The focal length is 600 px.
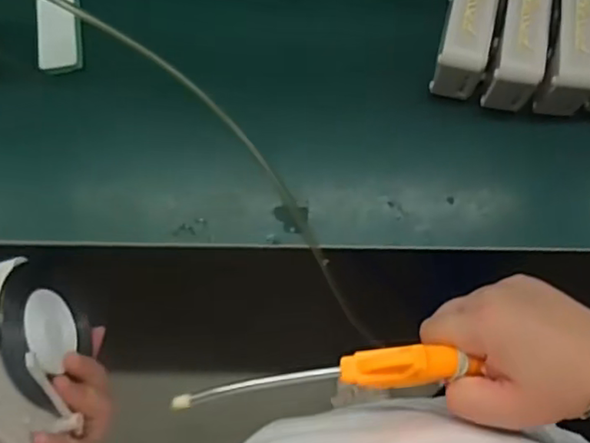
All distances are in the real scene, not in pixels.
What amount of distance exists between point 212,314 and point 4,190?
259 mm

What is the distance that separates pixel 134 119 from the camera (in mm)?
682

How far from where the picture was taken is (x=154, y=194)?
0.67 m

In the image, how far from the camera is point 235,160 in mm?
661

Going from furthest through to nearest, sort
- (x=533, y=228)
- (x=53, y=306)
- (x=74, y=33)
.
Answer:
(x=74, y=33) → (x=533, y=228) → (x=53, y=306)

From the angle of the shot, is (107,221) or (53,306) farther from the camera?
(107,221)

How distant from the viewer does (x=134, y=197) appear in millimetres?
668

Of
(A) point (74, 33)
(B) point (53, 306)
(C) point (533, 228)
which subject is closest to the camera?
(B) point (53, 306)

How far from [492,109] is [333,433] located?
1.343ft

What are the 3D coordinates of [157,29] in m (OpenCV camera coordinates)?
(-0.159, -0.229, 0.726)

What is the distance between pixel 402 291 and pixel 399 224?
0.311 feet

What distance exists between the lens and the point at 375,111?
2.199ft

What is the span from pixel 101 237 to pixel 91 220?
0.02 m

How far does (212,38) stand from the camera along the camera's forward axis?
2.409 feet

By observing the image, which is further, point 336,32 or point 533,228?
point 336,32

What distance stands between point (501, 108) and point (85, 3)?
1.607ft

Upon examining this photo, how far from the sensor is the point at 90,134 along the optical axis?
0.68 m

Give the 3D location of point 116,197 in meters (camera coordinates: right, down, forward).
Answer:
(-0.186, -0.028, 0.672)

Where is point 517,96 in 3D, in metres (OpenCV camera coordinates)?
(0.234, -0.131, 0.593)

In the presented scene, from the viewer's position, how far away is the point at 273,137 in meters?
0.67

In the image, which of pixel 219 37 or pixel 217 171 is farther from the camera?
pixel 219 37

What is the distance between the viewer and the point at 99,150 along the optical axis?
2.237 ft

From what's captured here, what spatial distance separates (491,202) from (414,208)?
0.08m
